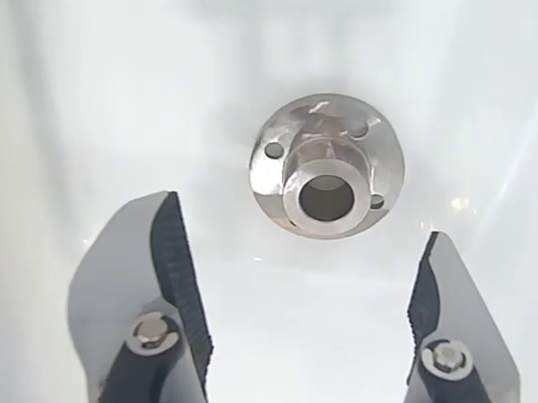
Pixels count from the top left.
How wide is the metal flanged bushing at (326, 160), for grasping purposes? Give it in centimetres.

about 5.5 centimetres

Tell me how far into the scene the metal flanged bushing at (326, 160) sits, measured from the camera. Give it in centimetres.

about 14.9 centimetres

